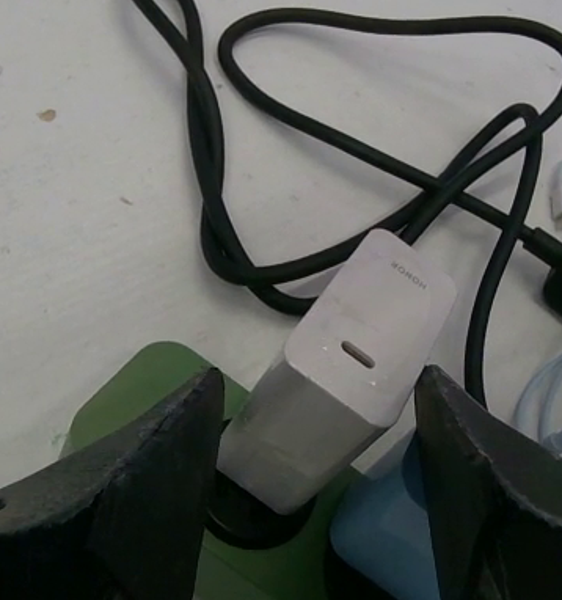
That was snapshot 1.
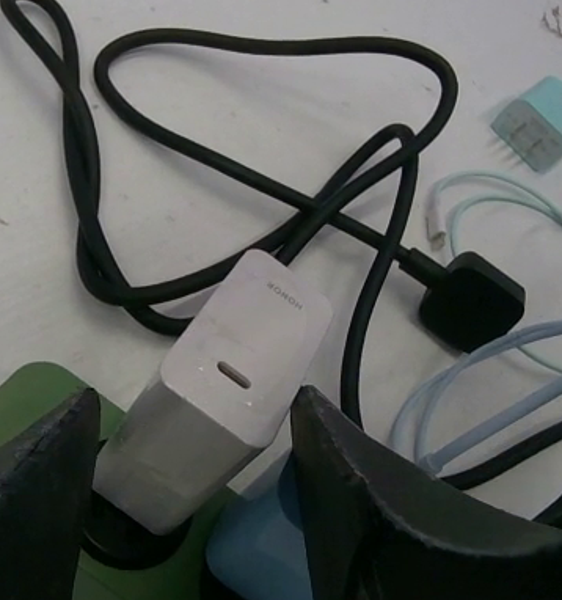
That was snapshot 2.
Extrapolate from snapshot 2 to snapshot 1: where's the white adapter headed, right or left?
right

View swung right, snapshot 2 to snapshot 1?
no

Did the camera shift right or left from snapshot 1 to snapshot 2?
right

